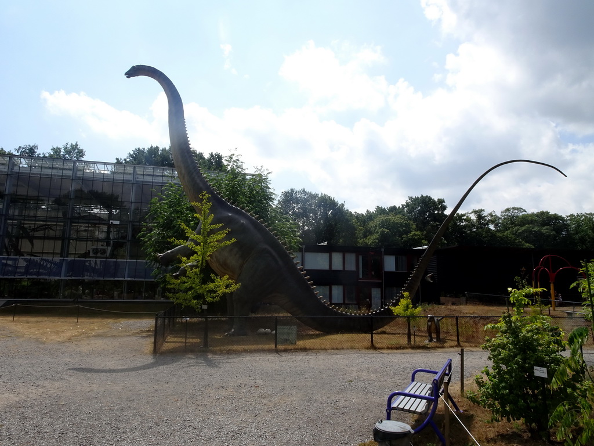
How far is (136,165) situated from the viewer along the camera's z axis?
35219 mm

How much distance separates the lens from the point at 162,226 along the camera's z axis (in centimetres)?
1933

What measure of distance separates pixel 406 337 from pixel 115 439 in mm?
10964

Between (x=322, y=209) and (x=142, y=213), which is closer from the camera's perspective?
(x=142, y=213)

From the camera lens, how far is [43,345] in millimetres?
12539

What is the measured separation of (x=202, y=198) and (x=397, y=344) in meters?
8.14

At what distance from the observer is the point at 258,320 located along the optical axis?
53.2 ft

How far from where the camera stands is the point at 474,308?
2273 cm

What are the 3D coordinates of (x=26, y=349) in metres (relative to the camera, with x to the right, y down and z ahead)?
(-7.75, 3.62, 11.85)

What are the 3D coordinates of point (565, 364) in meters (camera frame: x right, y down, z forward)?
(2.42, 1.28, 3.72)

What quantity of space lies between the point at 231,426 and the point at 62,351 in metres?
7.93

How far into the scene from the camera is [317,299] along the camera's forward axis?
14.5 meters

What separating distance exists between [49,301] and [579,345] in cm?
3321

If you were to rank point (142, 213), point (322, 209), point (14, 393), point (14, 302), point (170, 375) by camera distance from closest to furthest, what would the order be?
point (14, 393)
point (170, 375)
point (14, 302)
point (142, 213)
point (322, 209)

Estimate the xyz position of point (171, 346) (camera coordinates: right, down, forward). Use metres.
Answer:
(-3.67, 3.62, 12.12)

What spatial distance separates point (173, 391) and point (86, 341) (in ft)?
24.9

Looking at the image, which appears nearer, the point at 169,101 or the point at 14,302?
the point at 169,101

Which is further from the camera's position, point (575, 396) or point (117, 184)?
point (117, 184)

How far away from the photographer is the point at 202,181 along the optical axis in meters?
14.9

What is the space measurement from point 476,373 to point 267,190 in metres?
14.7

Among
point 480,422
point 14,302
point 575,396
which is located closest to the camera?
point 575,396

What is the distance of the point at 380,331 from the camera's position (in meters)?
15.2

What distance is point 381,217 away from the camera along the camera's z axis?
5869cm
